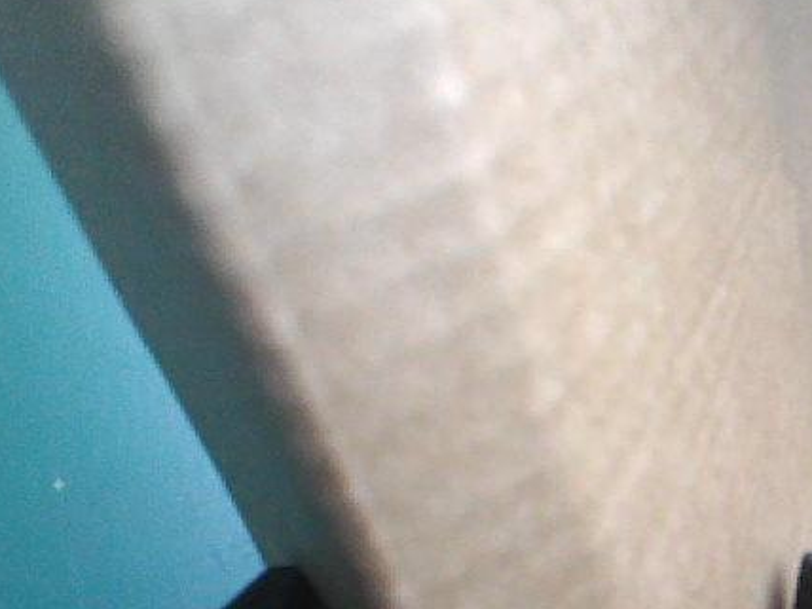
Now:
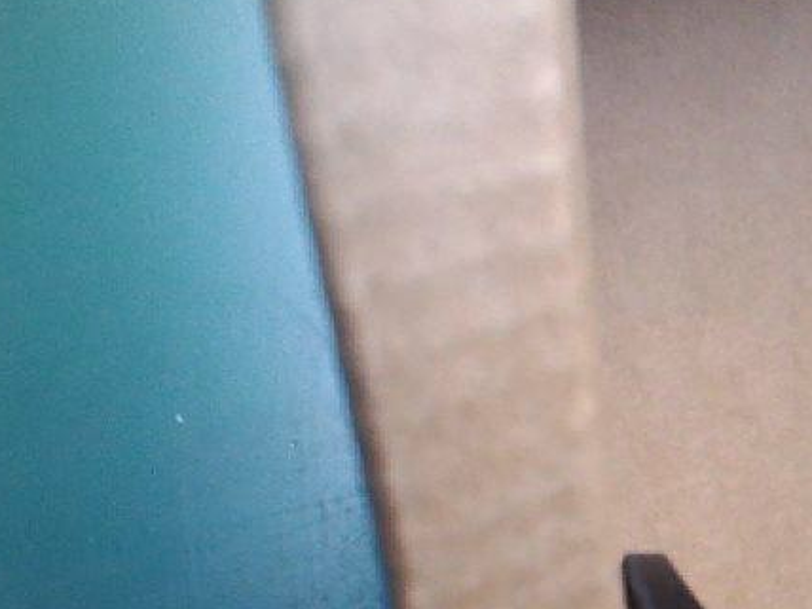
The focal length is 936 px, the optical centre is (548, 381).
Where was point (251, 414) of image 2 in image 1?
[139, 473]
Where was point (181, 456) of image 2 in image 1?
[68, 524]
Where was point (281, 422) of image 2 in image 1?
[171, 477]
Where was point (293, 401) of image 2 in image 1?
[181, 454]
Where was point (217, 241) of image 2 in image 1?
[87, 301]
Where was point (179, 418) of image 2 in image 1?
[63, 485]
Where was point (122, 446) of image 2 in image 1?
[5, 521]
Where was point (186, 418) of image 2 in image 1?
[71, 484]
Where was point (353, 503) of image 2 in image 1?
[254, 550]
